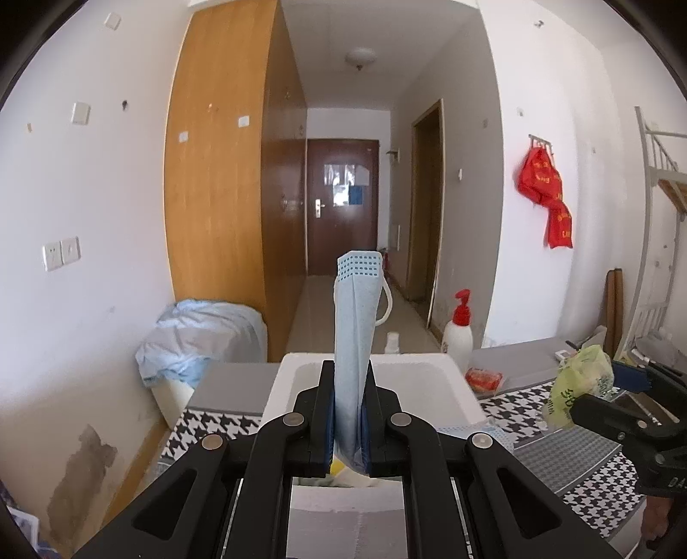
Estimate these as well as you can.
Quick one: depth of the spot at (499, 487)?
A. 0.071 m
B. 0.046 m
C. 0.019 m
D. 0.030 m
B. 0.046 m
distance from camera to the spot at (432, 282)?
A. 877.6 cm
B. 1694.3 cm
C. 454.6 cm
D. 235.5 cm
D. 235.5 cm
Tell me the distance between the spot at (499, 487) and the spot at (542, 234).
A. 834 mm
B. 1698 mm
B. 1698 mm
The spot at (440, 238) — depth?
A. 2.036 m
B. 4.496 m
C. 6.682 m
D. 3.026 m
A. 2.036 m
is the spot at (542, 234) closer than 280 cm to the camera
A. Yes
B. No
A. Yes
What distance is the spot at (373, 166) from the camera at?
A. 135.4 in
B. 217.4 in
A. 135.4 in
